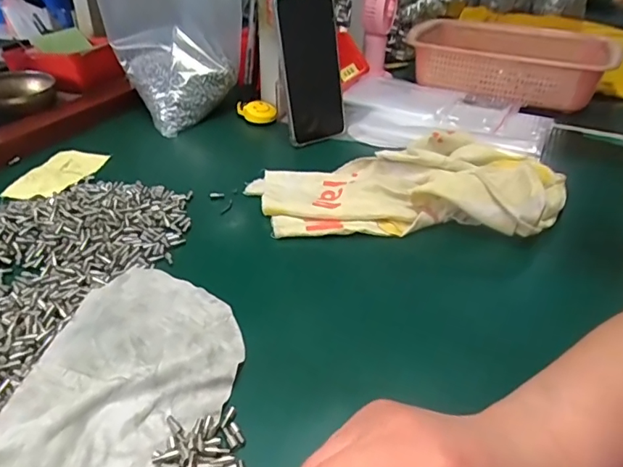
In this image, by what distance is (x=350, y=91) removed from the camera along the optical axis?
0.703 m

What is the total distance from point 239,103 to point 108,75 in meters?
0.184

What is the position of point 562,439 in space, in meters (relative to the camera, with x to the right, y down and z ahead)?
(0.105, 0.086, 0.207)

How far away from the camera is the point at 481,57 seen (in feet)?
2.227

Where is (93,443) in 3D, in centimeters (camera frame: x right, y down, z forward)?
(-12.0, 11.6, 27.4)

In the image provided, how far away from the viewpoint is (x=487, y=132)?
0.571 meters

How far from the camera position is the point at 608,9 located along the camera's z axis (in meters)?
1.219

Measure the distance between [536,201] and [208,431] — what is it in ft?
1.114

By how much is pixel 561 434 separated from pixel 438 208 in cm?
28.1

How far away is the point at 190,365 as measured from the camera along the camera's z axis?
0.321 m

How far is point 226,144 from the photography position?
67.4 cm

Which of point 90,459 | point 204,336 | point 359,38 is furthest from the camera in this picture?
point 359,38

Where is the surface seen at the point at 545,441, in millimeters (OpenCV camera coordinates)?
(96, 86, 203)

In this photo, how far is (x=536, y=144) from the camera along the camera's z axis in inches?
22.41

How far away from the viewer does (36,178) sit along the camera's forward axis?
509 millimetres

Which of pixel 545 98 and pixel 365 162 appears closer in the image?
pixel 365 162

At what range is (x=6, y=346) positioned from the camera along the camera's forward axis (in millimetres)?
324

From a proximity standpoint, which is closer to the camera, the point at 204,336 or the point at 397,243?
the point at 204,336

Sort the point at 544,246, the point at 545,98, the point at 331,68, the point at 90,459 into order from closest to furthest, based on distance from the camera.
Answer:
the point at 90,459, the point at 544,246, the point at 331,68, the point at 545,98

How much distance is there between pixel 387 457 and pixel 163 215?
1.146 feet

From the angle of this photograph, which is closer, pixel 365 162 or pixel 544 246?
pixel 544 246

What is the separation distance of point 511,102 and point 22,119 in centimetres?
64.0

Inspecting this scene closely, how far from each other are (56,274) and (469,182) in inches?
13.95
